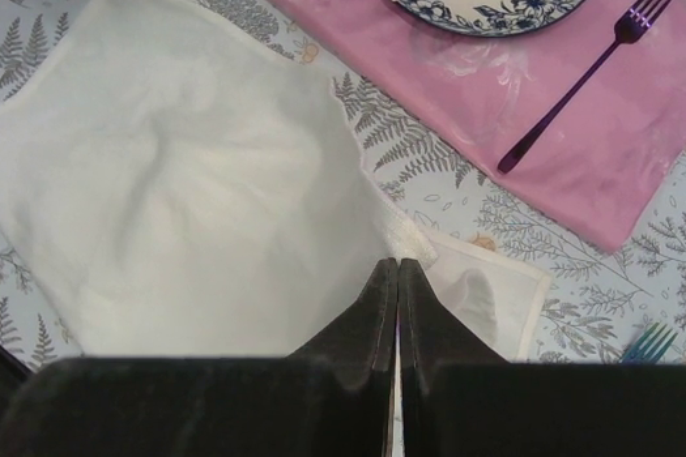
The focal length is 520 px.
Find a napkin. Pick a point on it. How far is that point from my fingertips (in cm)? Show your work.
Where the fingertips would meet: at (399, 273), depth ≈ 14.9 cm
Napkin: at (187, 204), depth ≈ 39.7 cm
Forward = object depth − fingertip depth = 39.7 − 14.9 = 24.8 cm
Right of the fingertips ≈ -16.7 cm
Down from the fingertips ≈ -2.1 cm
Straight-line distance = √(forward² + right² + down²) = √(24.8² + (-16.7)² + (-2.1)²) = 30.0 cm
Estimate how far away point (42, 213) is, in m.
0.391
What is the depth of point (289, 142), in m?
0.404
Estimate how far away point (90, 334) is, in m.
0.382
